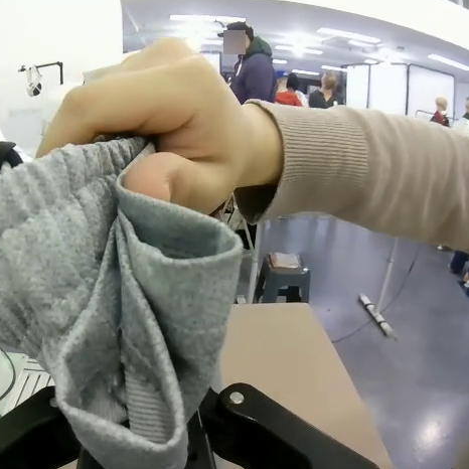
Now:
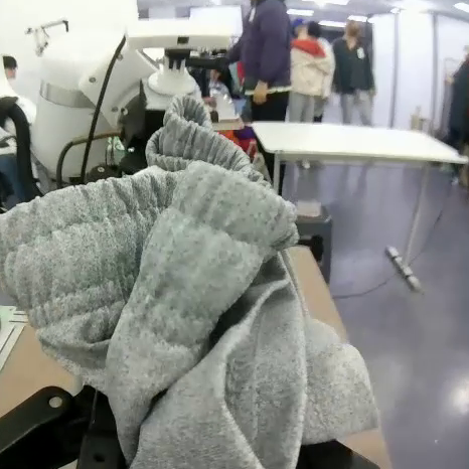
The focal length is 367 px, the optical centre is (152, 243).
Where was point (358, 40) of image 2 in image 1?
[334, 93]
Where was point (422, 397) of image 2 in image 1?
[399, 432]
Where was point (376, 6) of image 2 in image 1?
[351, 57]
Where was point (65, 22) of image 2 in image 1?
[60, 64]
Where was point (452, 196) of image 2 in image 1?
[423, 247]
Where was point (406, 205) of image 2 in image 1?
[376, 254]
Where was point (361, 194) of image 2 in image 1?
[333, 244]
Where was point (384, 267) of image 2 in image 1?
[358, 314]
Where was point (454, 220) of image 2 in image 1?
[423, 267]
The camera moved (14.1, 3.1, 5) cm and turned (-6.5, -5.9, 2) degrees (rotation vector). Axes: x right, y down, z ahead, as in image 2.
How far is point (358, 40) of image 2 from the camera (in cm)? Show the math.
In image 1: (334, 93)
Lens distortion: too large to triangulate
Estimated depth ≈ 317.2 cm
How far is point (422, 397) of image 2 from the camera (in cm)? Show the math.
In image 1: (399, 432)
Lens distortion: too large to triangulate
Estimated depth ≈ 118.4 cm
